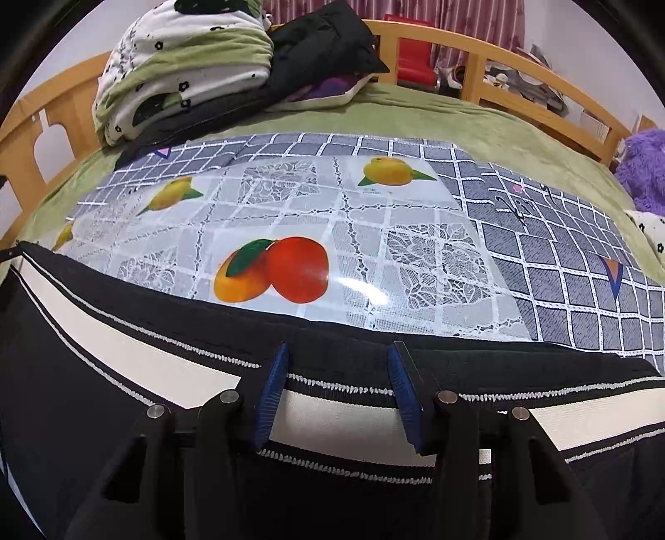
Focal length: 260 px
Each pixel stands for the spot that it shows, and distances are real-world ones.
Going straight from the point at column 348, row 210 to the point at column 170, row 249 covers 6.0 in.
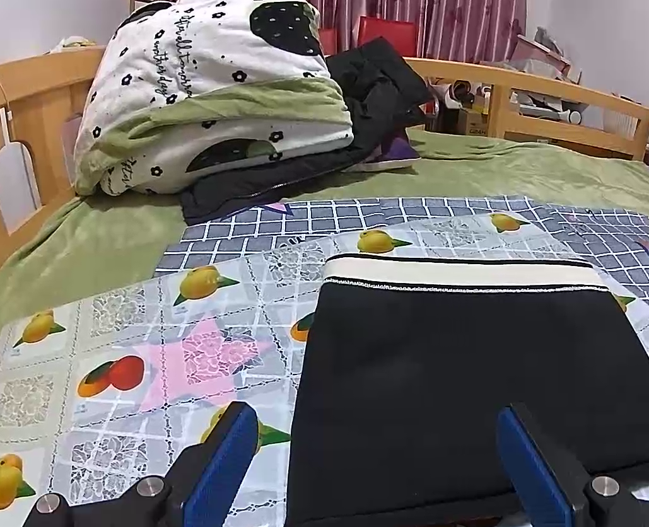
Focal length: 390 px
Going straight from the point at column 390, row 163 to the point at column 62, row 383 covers 29.1 in.
